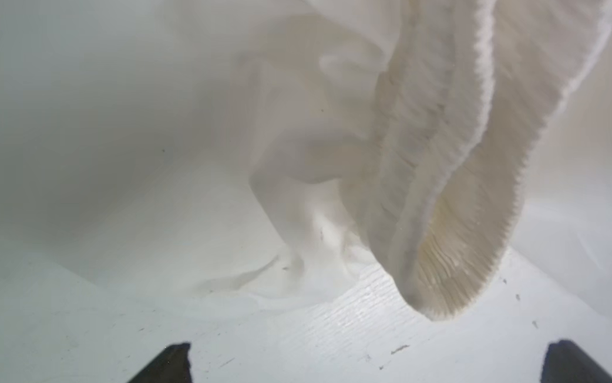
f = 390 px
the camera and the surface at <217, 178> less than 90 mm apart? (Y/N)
N.
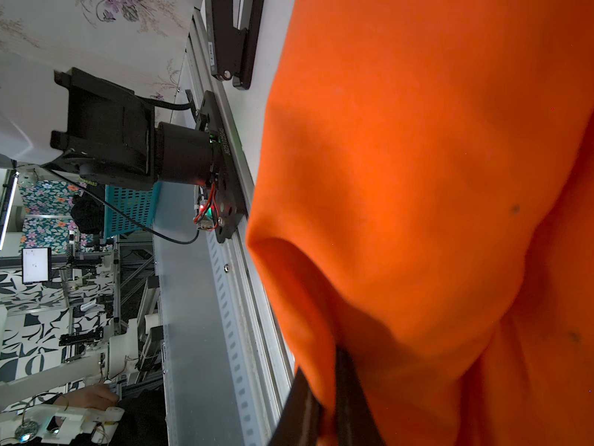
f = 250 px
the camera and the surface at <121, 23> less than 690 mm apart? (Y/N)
Y.
